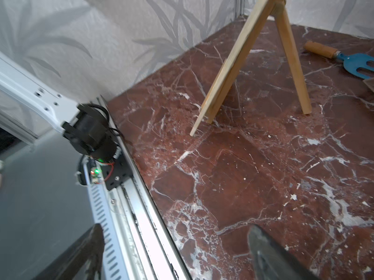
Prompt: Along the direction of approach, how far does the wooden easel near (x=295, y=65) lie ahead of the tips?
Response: Still 26.5 cm.

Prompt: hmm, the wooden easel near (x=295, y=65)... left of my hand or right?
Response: My answer: right.

